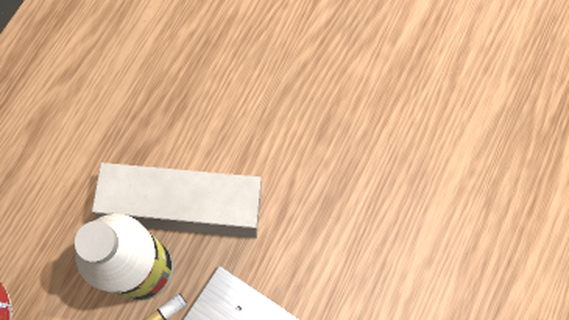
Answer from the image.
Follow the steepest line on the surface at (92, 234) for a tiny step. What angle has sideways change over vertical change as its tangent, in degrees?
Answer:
90°
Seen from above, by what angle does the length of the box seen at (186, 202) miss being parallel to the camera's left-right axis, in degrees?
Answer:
5°
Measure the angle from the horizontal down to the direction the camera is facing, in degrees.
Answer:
73°
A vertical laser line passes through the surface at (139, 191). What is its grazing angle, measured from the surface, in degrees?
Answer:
90°
